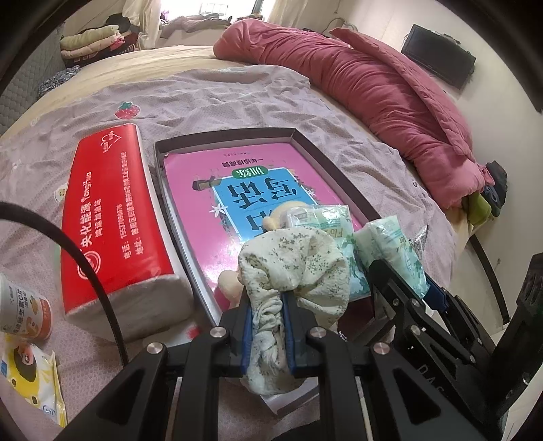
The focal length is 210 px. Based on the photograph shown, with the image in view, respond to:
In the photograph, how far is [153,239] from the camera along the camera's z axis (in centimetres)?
9.8

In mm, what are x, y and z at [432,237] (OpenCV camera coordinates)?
(309, 2, 304)

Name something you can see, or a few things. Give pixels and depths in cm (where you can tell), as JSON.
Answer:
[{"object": "bunched floral cloth", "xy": [295, 268], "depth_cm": 11.4}, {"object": "bedspread", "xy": [238, 98], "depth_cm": 40.9}, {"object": "yellow packet", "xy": [31, 380]}, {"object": "shallow box", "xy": [299, 138], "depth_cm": 31.5}, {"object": "small bottle", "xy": [24, 312]}, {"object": "pink book", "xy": [204, 190], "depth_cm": 22.7}]

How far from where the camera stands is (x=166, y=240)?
10.7 centimetres

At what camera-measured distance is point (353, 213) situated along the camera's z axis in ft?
0.901

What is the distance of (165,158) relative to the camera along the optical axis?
226 mm

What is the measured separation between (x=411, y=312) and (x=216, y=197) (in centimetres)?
21.2

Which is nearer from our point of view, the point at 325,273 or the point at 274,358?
the point at 274,358

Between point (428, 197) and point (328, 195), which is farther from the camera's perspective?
point (428, 197)

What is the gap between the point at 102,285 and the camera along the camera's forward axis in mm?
74

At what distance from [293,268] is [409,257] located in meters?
0.099

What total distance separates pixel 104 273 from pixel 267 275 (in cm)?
8.5

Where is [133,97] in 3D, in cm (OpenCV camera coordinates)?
(-30.7, -31.4, 31.5)

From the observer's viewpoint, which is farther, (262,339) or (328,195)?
(328,195)

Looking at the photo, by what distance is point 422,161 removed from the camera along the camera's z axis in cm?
41.2

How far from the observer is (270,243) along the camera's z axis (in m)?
0.120

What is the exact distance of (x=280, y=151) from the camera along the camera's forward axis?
0.310m

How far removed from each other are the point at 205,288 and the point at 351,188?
22.4 cm
